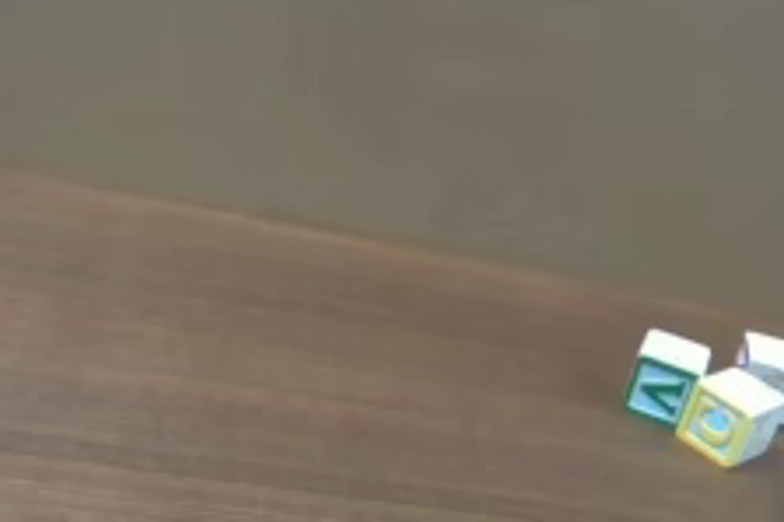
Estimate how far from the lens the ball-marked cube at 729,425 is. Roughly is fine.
0.49 meters
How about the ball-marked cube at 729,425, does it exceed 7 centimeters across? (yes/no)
no
